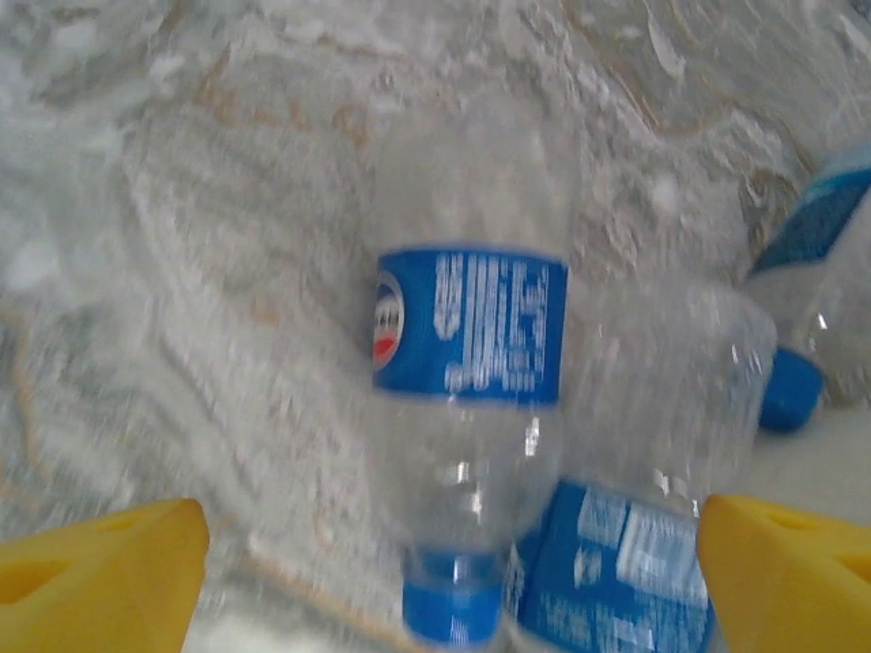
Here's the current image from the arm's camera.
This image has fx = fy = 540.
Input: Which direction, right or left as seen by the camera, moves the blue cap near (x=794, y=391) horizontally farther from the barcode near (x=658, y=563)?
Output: right
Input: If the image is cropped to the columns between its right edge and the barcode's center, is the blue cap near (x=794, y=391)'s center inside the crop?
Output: yes
